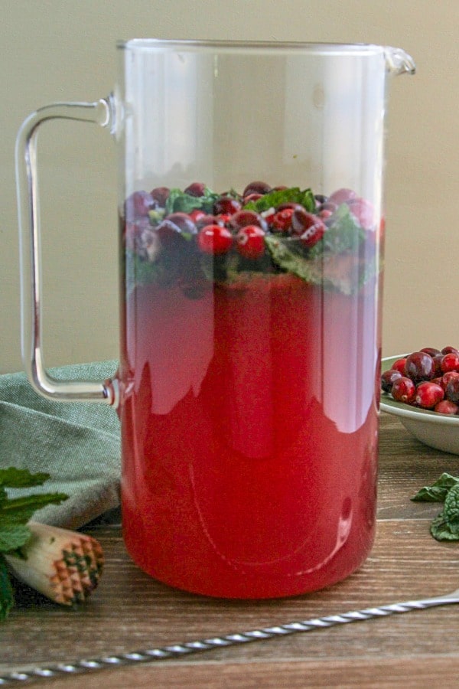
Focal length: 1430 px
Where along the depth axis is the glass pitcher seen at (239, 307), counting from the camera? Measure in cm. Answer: 56.8 cm
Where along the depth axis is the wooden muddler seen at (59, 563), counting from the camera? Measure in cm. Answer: 58.2 cm
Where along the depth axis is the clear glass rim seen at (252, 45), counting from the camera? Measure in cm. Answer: 55.9 cm
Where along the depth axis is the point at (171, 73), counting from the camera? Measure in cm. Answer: 56.7 cm
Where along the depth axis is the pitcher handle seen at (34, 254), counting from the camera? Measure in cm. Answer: 61.4 cm
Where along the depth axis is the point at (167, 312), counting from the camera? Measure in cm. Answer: 57.8 cm
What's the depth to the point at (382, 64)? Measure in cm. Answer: 59.0 cm
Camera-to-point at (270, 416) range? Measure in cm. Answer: 57.8 cm
